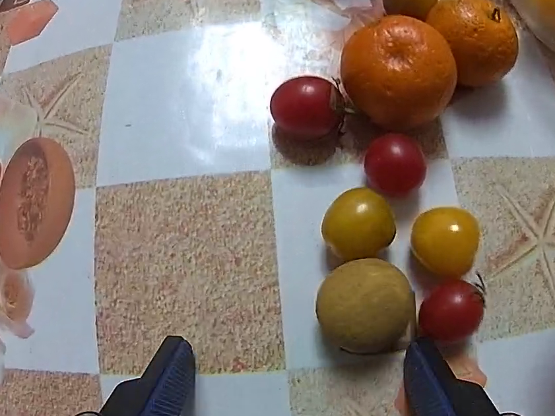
I'm curious how wide the tan round fruit at (364, 305) is. Measure in centimetres. 2.8
